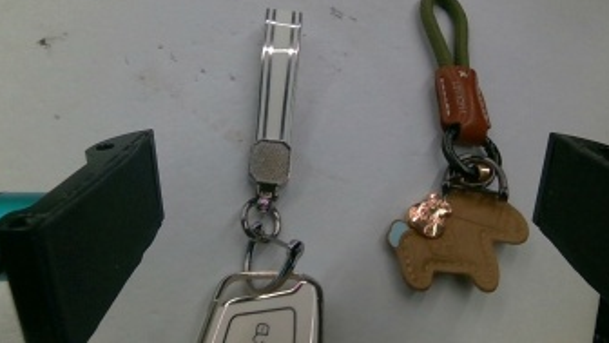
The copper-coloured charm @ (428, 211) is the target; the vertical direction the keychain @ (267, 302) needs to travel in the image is up.
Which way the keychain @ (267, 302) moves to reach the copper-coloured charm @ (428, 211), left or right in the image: right.
